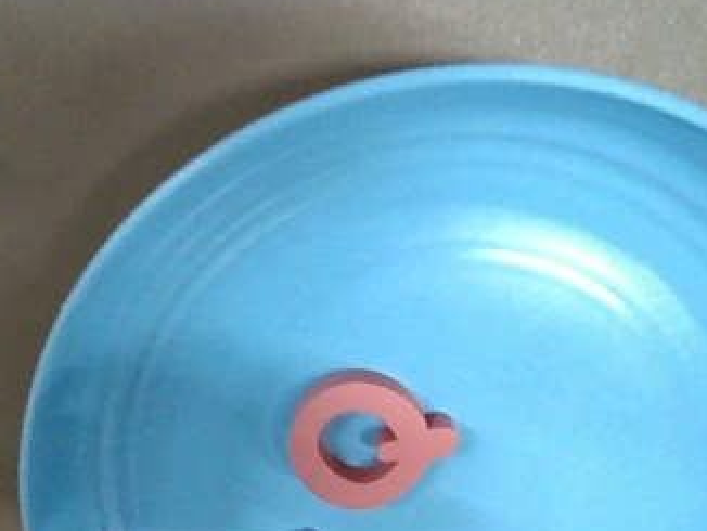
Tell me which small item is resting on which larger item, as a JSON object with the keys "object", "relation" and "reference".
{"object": "pinkish-red letter Q", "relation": "on", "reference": "blue plate"}

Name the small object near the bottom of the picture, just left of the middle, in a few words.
a pinkish-red letter Q

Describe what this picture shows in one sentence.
A pinkish-red letter Q lies on a shiny blue plate, which sits on a plain grey-brown surface.

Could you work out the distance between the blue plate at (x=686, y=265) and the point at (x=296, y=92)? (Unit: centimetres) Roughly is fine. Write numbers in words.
Nine centimetres.

